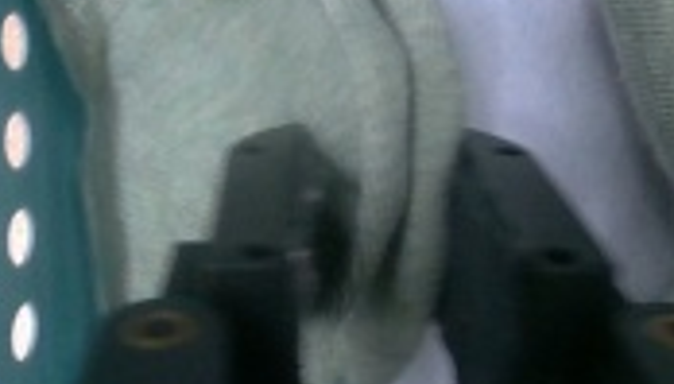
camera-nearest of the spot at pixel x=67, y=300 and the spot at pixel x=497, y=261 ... The spot at pixel x=497, y=261.
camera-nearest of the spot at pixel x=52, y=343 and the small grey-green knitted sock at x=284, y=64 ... The small grey-green knitted sock at x=284, y=64.
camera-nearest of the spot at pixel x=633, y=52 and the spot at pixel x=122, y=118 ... The spot at pixel x=633, y=52.
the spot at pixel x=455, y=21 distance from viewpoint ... 4.5 in.
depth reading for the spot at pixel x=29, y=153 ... 5.0 in.
